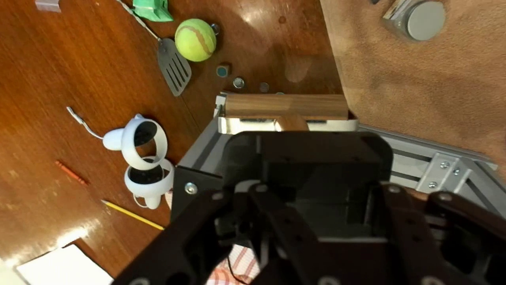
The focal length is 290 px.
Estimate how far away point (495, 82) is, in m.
0.446
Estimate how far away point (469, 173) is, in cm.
43.7
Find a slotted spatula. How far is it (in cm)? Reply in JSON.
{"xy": [174, 67], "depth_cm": 49.6}
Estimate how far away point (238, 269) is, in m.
0.615
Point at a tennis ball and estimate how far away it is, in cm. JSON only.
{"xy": [195, 40], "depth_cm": 43.3}
